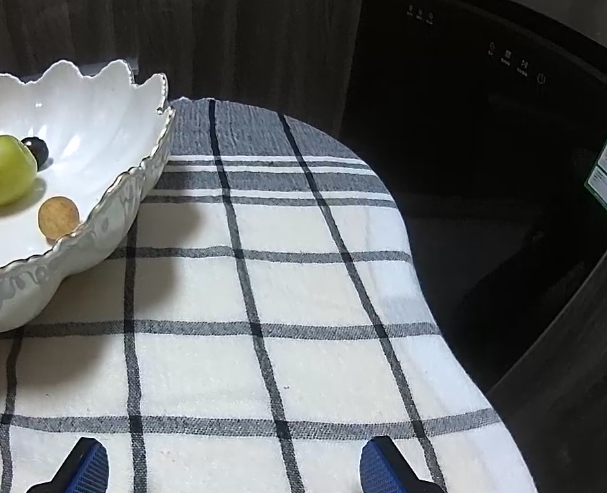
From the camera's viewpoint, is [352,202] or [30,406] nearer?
[30,406]

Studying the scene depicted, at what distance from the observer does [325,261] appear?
23.7 centimetres

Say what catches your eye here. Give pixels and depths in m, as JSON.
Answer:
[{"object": "bowl", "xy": [14, 307], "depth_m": 0.128}]

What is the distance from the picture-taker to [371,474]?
0.332ft

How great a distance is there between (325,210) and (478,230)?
0.939 ft

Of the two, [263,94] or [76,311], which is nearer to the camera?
[76,311]

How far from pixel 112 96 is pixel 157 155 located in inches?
5.04

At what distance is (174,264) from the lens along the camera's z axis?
0.716 ft

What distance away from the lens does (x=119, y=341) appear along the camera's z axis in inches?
6.91

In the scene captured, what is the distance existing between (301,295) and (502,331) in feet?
1.09

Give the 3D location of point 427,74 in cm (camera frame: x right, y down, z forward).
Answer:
(18.1, -24.8, 53.1)

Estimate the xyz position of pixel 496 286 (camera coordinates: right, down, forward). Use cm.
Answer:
(23.1, 3.7, 44.9)

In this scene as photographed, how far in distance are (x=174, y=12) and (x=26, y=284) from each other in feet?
2.23

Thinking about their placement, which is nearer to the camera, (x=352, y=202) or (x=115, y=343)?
(x=115, y=343)

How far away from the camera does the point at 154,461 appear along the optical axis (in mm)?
136

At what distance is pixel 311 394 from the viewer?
17.1cm

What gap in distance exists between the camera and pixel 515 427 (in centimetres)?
39.0

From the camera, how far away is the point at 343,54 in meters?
0.76
